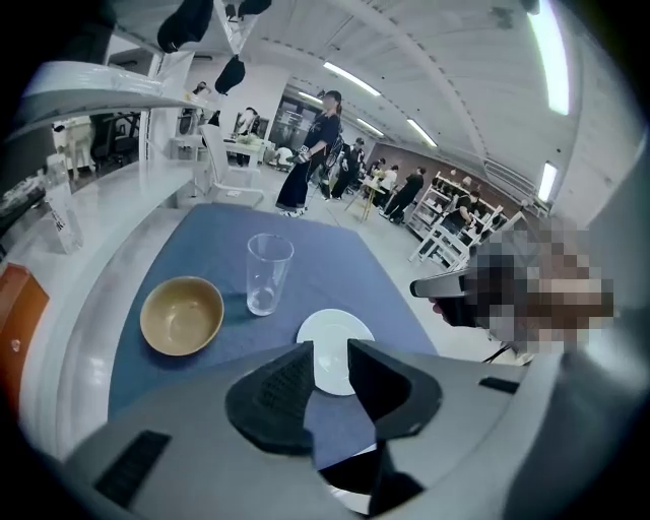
Question: Which is more close to camera, point (263, 196) or the plate at (333, 335)?
A: point (263, 196)
B: the plate at (333, 335)
Answer: B

Question: Work out how far point (406, 212) is from the camera's viewpoint.
A: 46.8 feet
B: 21.4 feet
C: 14.4 feet
D: 31.6 feet
Answer: C

Question: Between point (452, 169) and point (429, 185), which is further from where the shot was taken?
A: point (429, 185)
B: point (452, 169)
Answer: A

Question: What's the depth to point (285, 388)?
A: 0.5 feet
B: 0.2 feet
C: 1.0 feet
Answer: B

Question: Which object has the greater depth, point (397, 271) or point (367, 317)?
A: point (397, 271)
B: point (367, 317)
Answer: A

Question: Measure how far point (397, 271) and the plate at (333, 335) are from each other.
A: 24.2 feet
B: 45.6 feet
C: 12.9 feet
D: 6.8 feet
Answer: D

